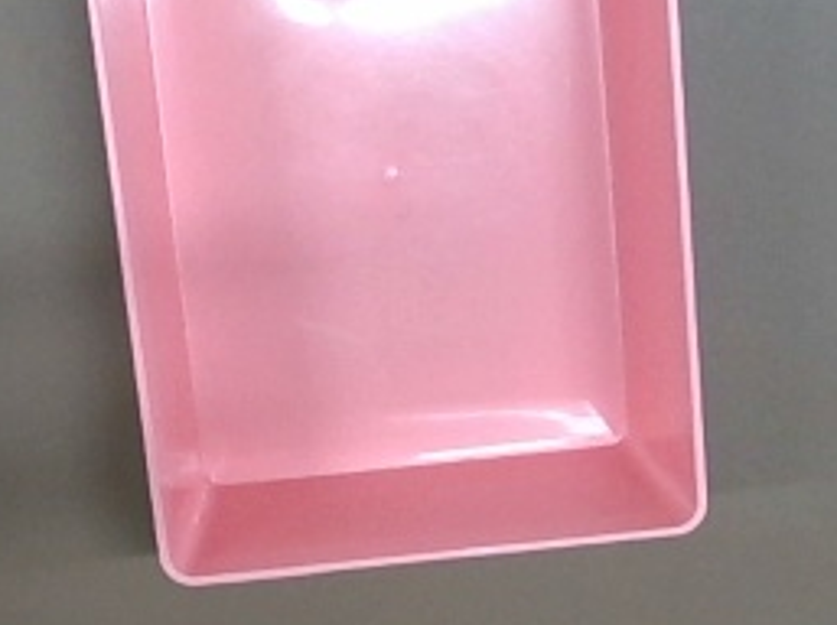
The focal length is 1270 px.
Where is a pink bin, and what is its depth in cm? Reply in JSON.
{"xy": [389, 79], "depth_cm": 61.6}
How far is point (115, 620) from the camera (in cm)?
66.2
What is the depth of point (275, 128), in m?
0.620
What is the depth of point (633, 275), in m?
0.609
